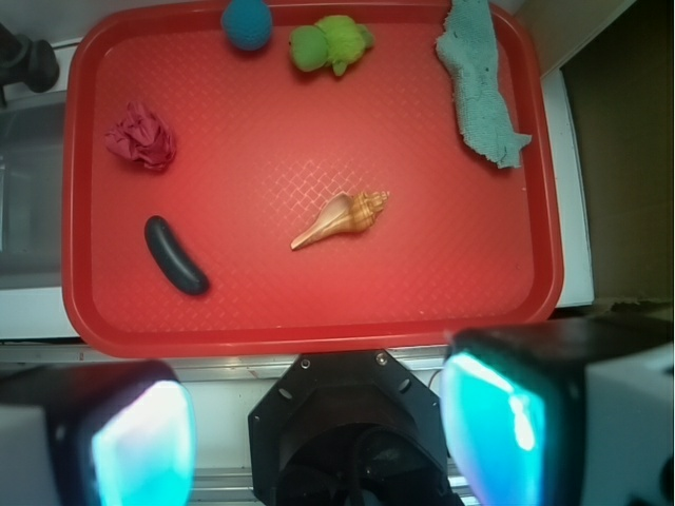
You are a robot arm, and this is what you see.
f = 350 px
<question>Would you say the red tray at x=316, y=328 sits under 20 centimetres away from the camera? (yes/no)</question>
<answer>No</answer>
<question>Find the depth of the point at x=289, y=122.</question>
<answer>About 0.295 metres</answer>
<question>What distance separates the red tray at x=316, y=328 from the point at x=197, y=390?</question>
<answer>About 0.110 metres</answer>
